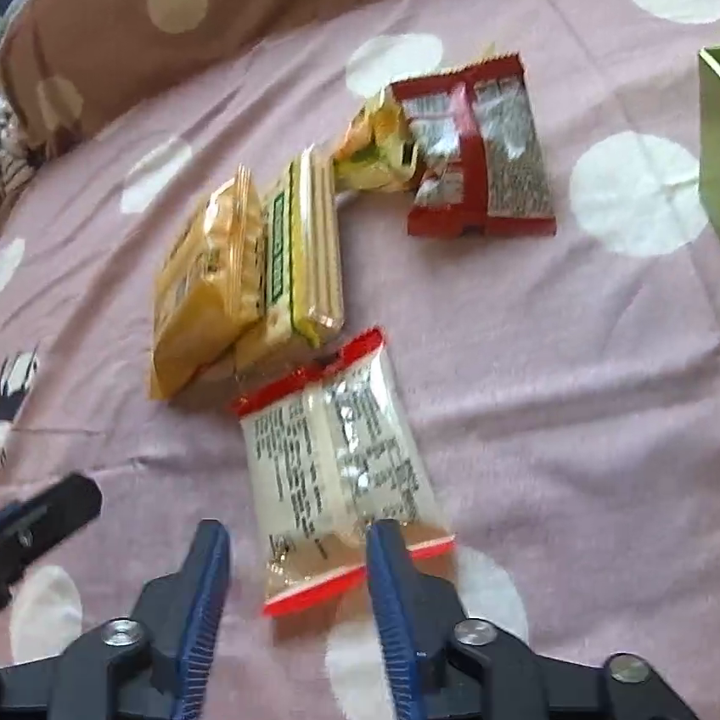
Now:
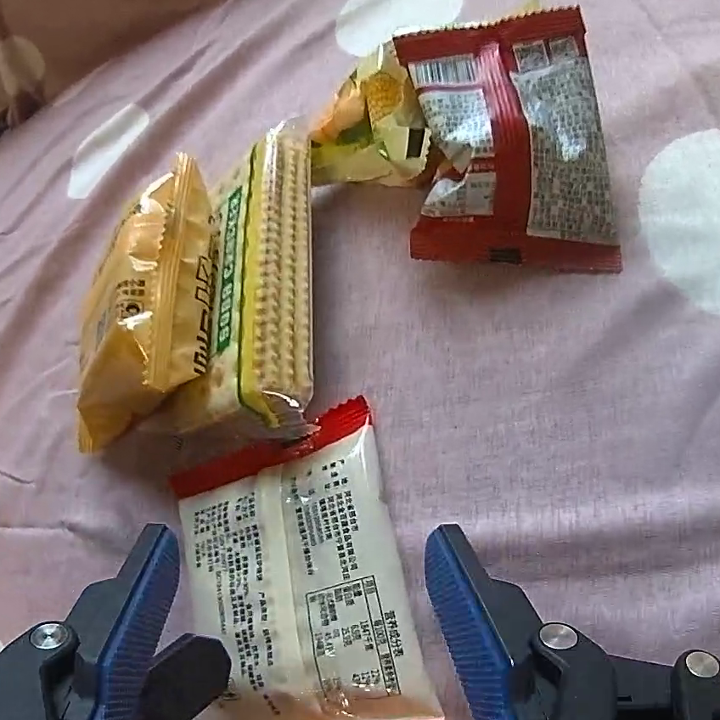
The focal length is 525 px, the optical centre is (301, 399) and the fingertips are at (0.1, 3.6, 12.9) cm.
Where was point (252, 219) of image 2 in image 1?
[294, 211]
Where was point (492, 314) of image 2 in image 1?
[466, 269]
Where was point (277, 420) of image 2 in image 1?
[319, 342]
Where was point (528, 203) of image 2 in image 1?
[487, 192]
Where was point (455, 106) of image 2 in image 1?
[434, 129]
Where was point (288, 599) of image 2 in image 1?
[331, 463]
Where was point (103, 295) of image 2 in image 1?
[181, 267]
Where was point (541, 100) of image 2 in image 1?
[493, 121]
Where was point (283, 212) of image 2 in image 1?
[316, 206]
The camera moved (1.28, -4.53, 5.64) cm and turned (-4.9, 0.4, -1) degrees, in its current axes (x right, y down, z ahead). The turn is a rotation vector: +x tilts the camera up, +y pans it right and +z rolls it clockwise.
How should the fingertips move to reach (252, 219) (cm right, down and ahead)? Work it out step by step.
Same point in image 1: (294, 211)
Lens distortion: small
Without the rotation = (294, 211) rotated by (4.9, -0.4, 1) degrees = (294, 158)
Disparity in y = 158 - 219 = -61 px
Pixels from centre = 158 - 399 = -241 px
Depth = (focal length * move down - pixels from centre * move ahead) / disparity = (525 * (-4.53) - (-241) * 5.64) / (-61) = (-2378.25 - (-1359.24)) / (-61) = -1019.01 / (-61) = 16.7 cm
Right of the camera: about -1.6 cm
Down from the camera: about -6.0 cm
From the fingertips = (right, down, depth) - fingertips = (-1.6, -6.0, 16.7) - (0.1, 3.6, 12.9) = (-1.7, -9.6, 3.8) cm
Between the fingers? no
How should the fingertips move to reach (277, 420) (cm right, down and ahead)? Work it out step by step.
Same point in image 1: (319, 342)
Lens distortion: small
Without the rotation = (319, 342) rotated by (4.9, -0.4, 1) degrees = (317, 296)
Disparity in y = 296 - 420 = -124 px
Pixels from centre = 296 - 399 = -103 px
Depth = (focal length * move down - pixels from centre * move ahead) / disparity = (525 * (-4.53) - (-103) * 5.64) / (-124) = (-2378.25 - (-580.92)) / (-124) = -1797.33 / (-124) = 14.5 cm
Right of the camera = (x - centre x) * depth / focal length = (277 - 301) * 14.5 / 525 = -0.7 cm
Down from the camera = (y - centre y) * depth / focal length = (420 - 399) * 14.5 / 525 = 0.6 cm
From the fingertips = (right, down, depth) - fingertips = (-0.7, 0.6, 14.5) - (0.1, 3.6, 12.9) = (-0.8, -3.0, 1.6) cm
Between the fingers? no
